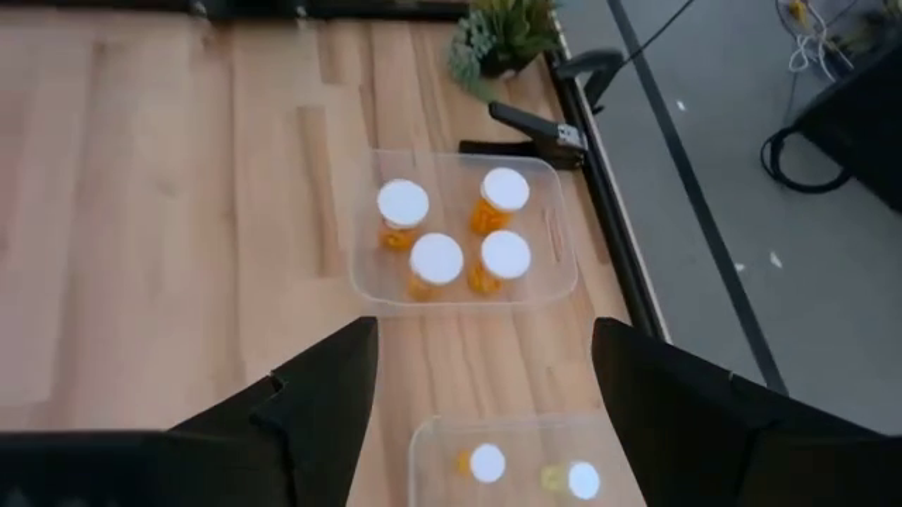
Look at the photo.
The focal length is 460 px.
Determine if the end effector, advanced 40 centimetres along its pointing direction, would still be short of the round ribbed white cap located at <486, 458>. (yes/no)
no
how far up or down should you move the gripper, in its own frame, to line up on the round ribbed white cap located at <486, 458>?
down 20.6 centimetres
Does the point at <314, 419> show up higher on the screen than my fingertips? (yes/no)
no
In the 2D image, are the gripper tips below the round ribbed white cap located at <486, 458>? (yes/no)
no
